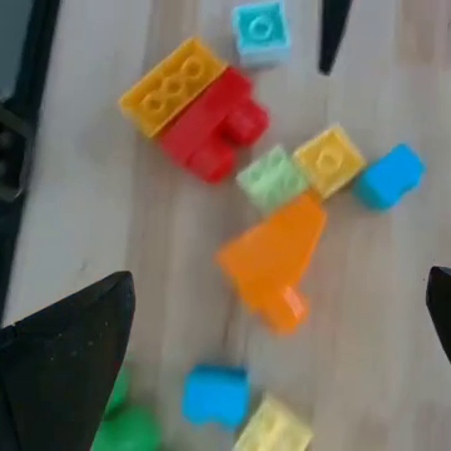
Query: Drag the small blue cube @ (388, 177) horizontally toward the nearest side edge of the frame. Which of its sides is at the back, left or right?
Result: left
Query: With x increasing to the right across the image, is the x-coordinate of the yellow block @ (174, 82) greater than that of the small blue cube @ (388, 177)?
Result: no
